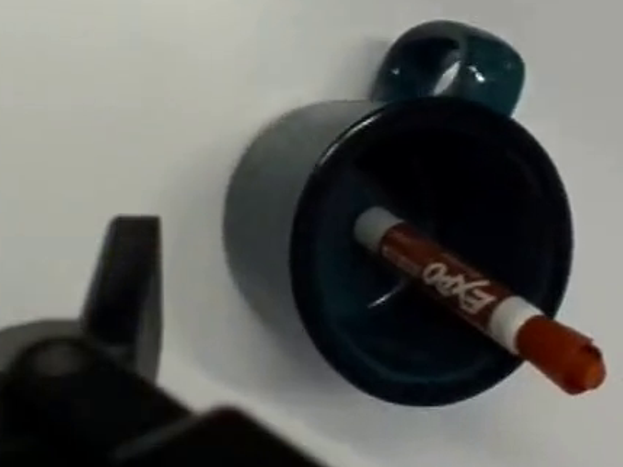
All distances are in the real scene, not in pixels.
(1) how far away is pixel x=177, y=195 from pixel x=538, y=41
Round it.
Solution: 17 centimetres
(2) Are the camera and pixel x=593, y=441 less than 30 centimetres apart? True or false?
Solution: false
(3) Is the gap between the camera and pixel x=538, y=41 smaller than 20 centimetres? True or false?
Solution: false
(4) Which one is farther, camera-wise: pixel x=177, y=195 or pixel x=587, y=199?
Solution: pixel x=587, y=199
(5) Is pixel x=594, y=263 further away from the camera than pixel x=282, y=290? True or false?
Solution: true
